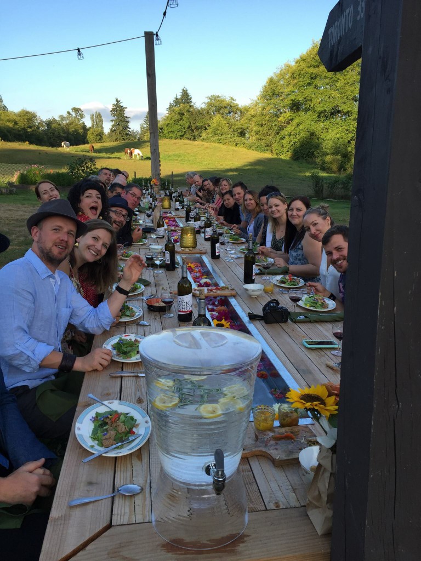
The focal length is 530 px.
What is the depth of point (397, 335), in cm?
104.9
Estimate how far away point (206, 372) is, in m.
1.176
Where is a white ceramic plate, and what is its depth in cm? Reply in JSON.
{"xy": [121, 407], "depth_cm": 172.3}
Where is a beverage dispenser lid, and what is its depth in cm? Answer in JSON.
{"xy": [200, 349], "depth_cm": 129.4}
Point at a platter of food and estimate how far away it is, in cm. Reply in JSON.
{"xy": [112, 427], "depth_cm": 160.3}
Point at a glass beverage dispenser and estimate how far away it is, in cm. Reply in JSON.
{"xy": [200, 431], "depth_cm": 121.6}
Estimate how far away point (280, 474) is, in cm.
147.0
